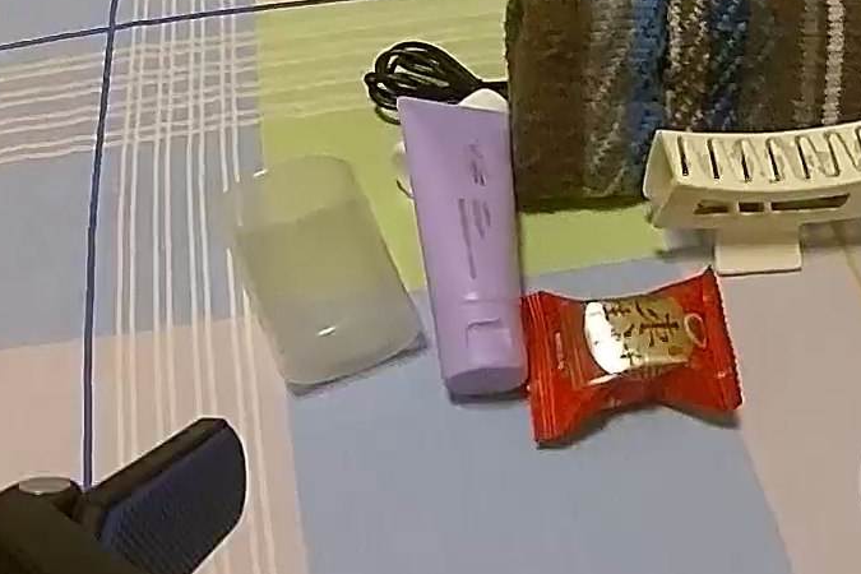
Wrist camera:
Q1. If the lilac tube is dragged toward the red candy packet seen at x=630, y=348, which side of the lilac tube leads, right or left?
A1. Right

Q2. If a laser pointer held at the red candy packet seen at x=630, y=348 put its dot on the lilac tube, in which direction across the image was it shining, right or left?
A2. Left

